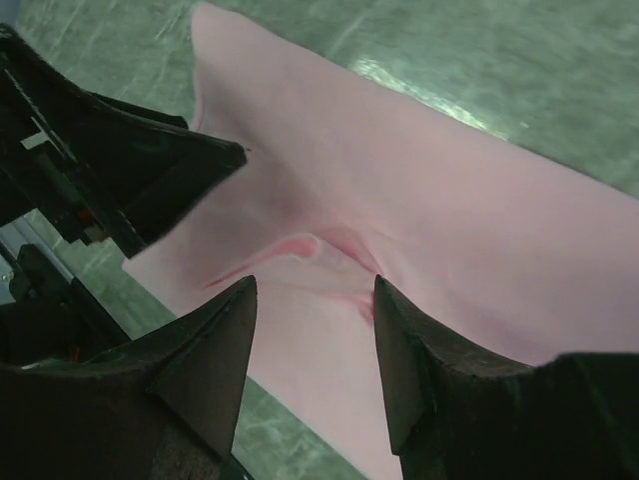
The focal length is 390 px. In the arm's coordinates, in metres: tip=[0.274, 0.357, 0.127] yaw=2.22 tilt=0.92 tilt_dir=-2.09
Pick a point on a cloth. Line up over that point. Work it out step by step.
Cloth: pixel (362, 184)
Where the gripper would land: (402, 259)
Error right in the image ≈ -0.027 m
Error up in the image ≈ 0.048 m
Image right, in the arm's axes = (cos(yaw), sin(yaw)) = (cos(2.22), sin(2.22)) = (-0.605, 0.797)
Image up, in the arm's axes = (-sin(yaw), cos(yaw)) = (-0.797, -0.605)
Move = error right * image right + error up * image up = -0.027 * (-0.605, 0.797) + 0.048 * (-0.797, -0.605) = (-0.022, -0.051) m
Target = tip + move = (0.274, 0.357) + (-0.022, -0.051) = (0.252, 0.306) m
Length of the move = sqrt((-0.022)^2 + (-0.051)^2) = 0.056 m
Lined up already (within 0.02 m)? 0.056 >= 0.02, so no
